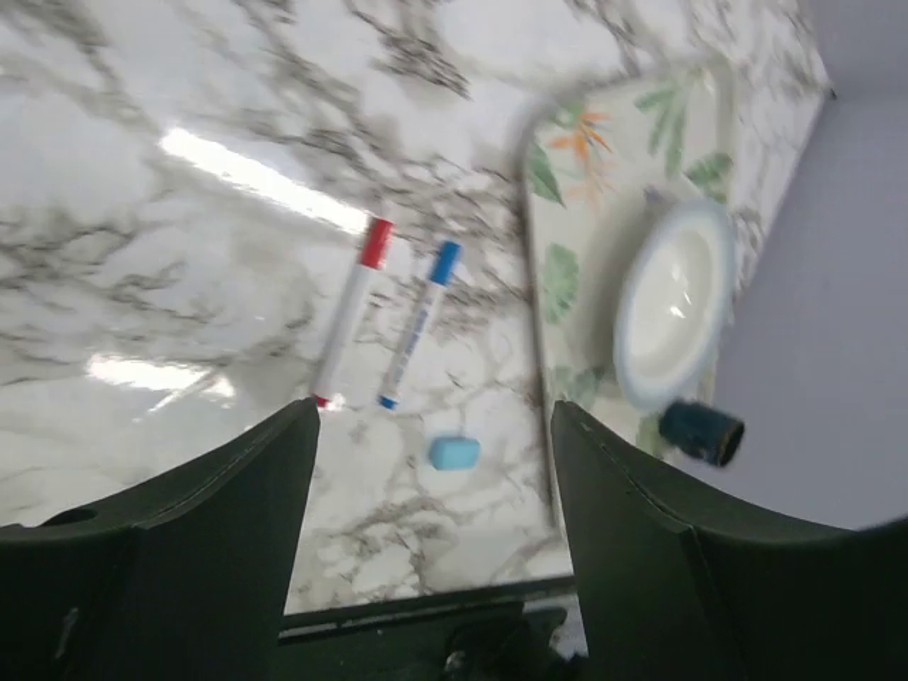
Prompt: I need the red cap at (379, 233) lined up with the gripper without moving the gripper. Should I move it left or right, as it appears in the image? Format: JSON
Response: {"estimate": "right"}

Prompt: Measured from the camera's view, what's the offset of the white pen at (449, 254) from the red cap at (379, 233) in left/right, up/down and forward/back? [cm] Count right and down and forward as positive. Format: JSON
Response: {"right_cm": 4.2, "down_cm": 0.6, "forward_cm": 4.1}

